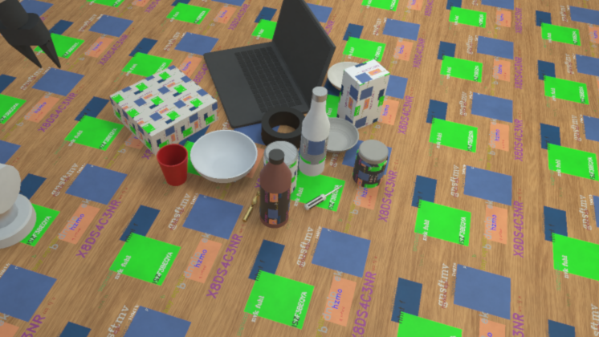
1. What's the distance from my viewpoint to the jar at (370, 164)? Use centimetres. No need to be exact. Just the number.
113
2. Quick one: depth of the bottle at (275, 191)? Use centimetres. No need to be exact. Just the number.
101
3. Distance of the bowl at (341, 135) from the lens? Use centimetres. No need to be exact. Just the number.
130
4. distance from camera to the spot at (523, 66)? Use centimetres. No need to be exact. Just the number.
153
5. Camera-to-spot at (146, 134) range? Use centimetres. No need to be exact. Just the number.
119
6. What is the true 3D distance from the spot at (206, 80) to the bottle at (275, 191)? Use centimetres. No need to be exact. Just the number.
54
7. camera to the spot at (162, 303) longer than camera to the spot at (39, 157)?
no
